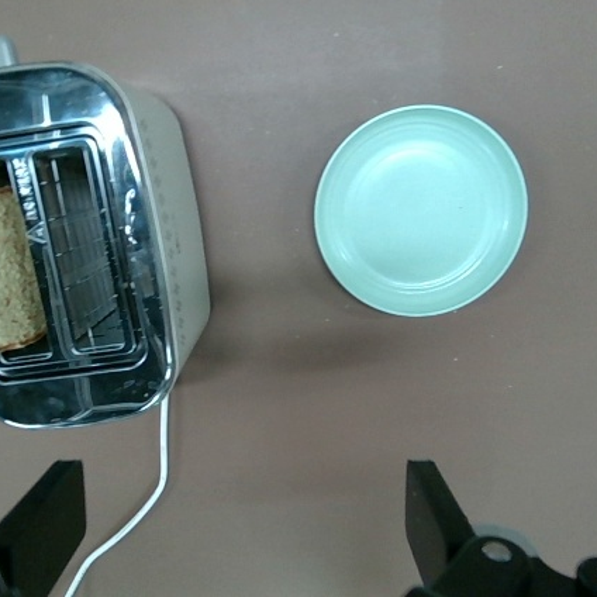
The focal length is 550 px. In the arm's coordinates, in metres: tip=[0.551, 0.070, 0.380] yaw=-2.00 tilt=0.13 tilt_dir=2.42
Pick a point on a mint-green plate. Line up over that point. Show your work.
Mint-green plate: pixel (423, 192)
Where the gripper would land: (286, 244)
Gap right in the picture: about 0.133 m
Gap up in the picture: about 0.051 m
Picture right, in the arm's axes = (cos(yaw), sin(yaw)) = (cos(-2.00), sin(-2.00)) = (-0.416, -0.909)
Picture up, in the arm's axes = (-sin(yaw), cos(yaw)) = (0.909, -0.416)
Move = gap right * picture right + gap up * picture up = 0.133 * (-0.416, -0.909) + 0.051 * (0.909, -0.416) = (-0.009, -0.142) m
Goal = tip + move = (0.551, 0.070) + (-0.009, -0.142) = (0.542, -0.072) m
Length of the move = sqrt((-0.009)^2 + (-0.142)^2) = 0.142 m
Already lined up (within 0.02 m)? 0.142 >= 0.02, so no
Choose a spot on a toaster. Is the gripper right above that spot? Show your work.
Toaster: pixel (88, 149)
Where the gripper would land: (286, 244)
Gap right in the picture: about -0.121 m
Gap up in the picture: about 0.096 m
Picture right, in the arm's axes = (cos(yaw), sin(yaw)) = (cos(-2.00), sin(-2.00)) = (-0.416, -0.909)
Picture up, in the arm's axes = (-sin(yaw), cos(yaw)) = (0.909, -0.416)
Move = gap right * picture right + gap up * picture up = -0.121 * (-0.416, -0.909) + 0.096 * (0.909, -0.416) = (0.138, 0.070) m
Goal = tip + move = (0.551, 0.070) + (0.138, 0.070) = (0.689, 0.140) m
Length of the move = sqrt(0.138^2 + 0.070^2) = 0.155 m
Lined up (within 0.02 m)? 0.155 >= 0.02, so no
